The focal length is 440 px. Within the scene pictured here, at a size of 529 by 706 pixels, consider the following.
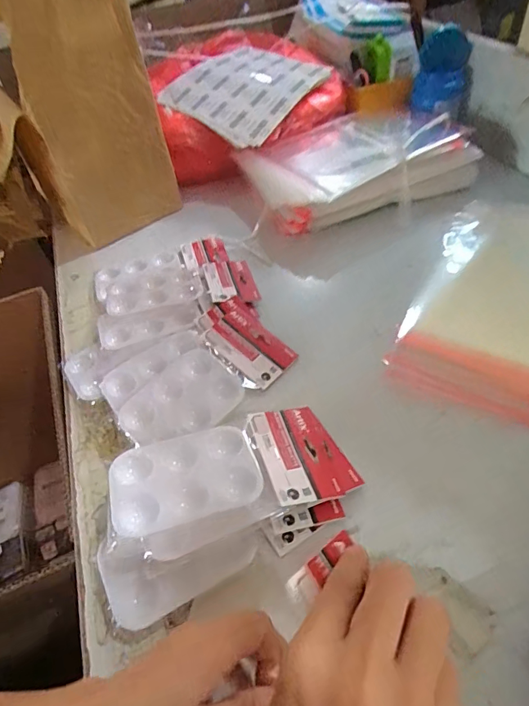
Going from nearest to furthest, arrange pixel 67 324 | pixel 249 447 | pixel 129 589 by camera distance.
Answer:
pixel 129 589, pixel 249 447, pixel 67 324

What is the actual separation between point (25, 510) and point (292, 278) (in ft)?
2.38

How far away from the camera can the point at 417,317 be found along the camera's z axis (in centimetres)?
53.4

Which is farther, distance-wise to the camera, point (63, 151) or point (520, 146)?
point (63, 151)

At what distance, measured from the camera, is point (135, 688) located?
25.2 centimetres

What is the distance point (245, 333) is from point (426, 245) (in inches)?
11.28

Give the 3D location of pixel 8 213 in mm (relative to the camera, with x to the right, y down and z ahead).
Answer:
(-412, -224, 707)

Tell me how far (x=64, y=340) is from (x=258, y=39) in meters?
0.72

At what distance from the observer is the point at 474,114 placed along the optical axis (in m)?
0.75

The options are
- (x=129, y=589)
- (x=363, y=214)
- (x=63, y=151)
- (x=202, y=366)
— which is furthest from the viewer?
(x=63, y=151)

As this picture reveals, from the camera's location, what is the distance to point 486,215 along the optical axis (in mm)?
643

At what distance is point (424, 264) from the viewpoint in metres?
0.58

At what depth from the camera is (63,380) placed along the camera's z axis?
1.723 feet

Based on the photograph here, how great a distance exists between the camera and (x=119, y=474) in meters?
0.38

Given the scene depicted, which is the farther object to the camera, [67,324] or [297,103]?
[297,103]

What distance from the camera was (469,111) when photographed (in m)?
0.76

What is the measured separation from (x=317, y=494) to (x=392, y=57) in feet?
2.49

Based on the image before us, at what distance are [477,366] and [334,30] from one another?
76.5 cm

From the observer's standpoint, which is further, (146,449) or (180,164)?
(180,164)

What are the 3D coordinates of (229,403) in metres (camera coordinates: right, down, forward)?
(-0.037, 0.054, 0.474)

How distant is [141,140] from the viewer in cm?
73.0

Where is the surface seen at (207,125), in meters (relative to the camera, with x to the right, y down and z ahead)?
(-0.094, -0.377, 0.729)

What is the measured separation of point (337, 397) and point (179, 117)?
54.1 centimetres
